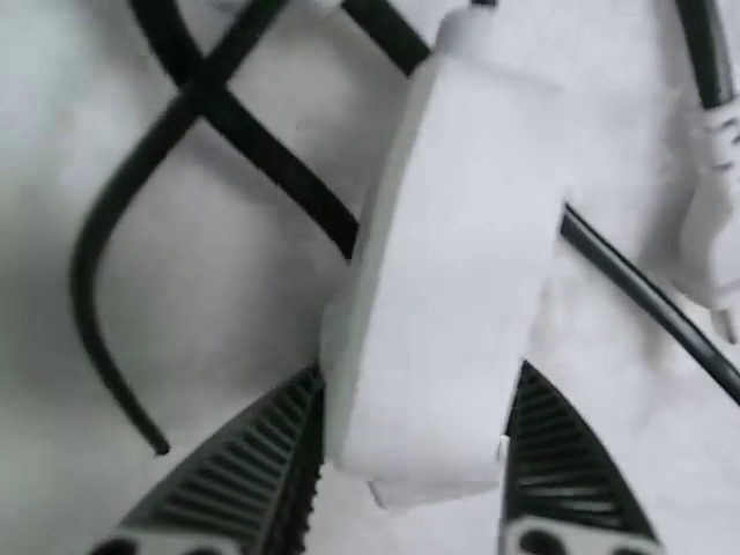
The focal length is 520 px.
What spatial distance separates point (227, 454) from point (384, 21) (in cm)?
7.6

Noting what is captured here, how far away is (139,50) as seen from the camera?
0.081 metres

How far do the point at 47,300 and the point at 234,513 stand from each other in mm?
54

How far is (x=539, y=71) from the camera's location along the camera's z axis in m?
0.091

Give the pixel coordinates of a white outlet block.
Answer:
(445, 265)

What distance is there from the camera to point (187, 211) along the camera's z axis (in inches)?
3.72

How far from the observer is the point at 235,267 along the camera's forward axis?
10.2 cm

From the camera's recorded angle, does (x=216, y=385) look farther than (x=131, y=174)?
Yes

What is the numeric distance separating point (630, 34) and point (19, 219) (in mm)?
111

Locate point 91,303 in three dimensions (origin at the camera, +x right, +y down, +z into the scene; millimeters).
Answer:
(-49, 4, 92)

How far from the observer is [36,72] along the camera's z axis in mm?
80

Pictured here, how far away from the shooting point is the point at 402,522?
14.9 centimetres

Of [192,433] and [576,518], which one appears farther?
[192,433]

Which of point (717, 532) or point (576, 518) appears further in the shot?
point (717, 532)

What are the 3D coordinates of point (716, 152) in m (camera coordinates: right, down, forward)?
(0.063, -0.023, 0.096)

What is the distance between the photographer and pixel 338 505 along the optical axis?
141mm

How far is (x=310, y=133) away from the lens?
0.091m

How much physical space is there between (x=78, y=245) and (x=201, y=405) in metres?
0.050

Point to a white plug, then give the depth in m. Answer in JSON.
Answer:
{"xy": [712, 232], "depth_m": 0.101}
